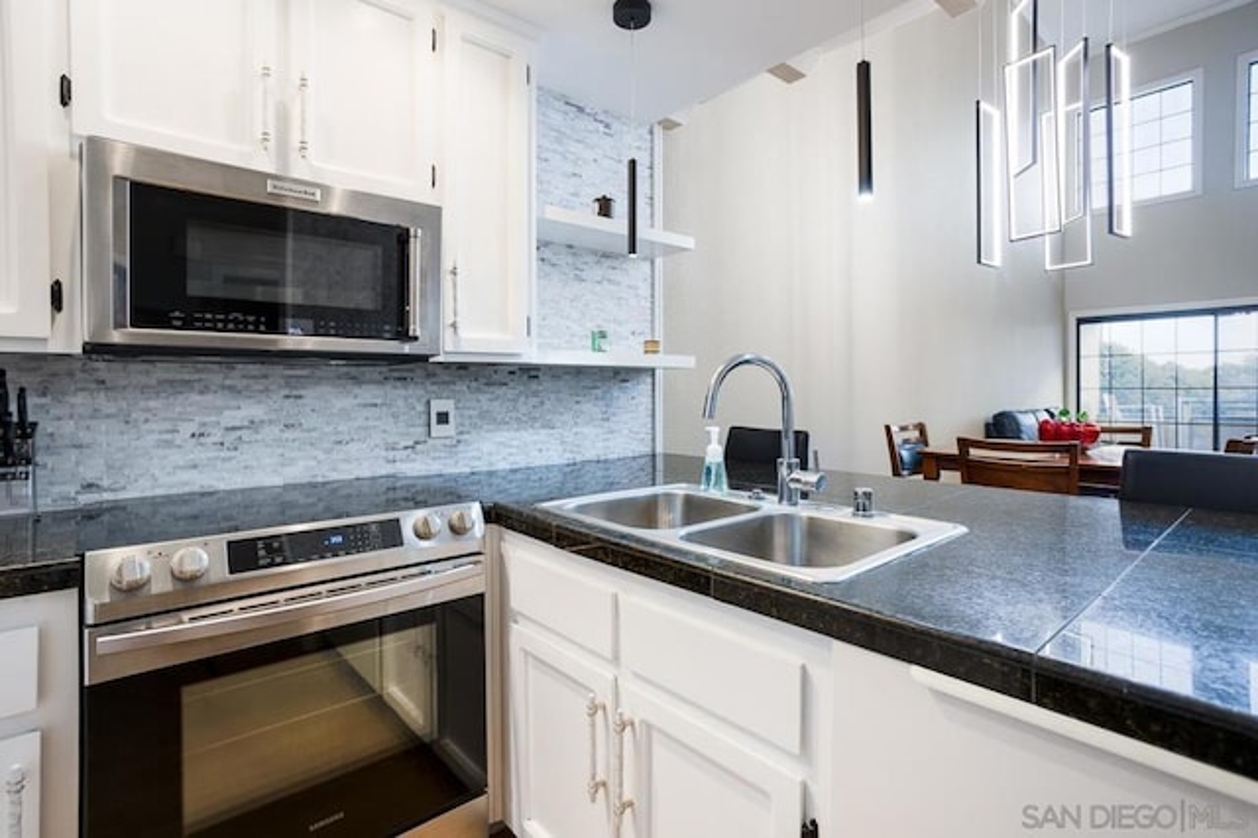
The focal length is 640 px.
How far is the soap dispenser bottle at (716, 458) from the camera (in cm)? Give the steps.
Opposite edges: (714, 424), (714, 491)
Physical span ≈ 18.6 cm
Apparent span = 491 − 424 = 67 px
Depth = focal length × physical span / apparent span = 640 × 18.6 / 67 = 177.7 cm
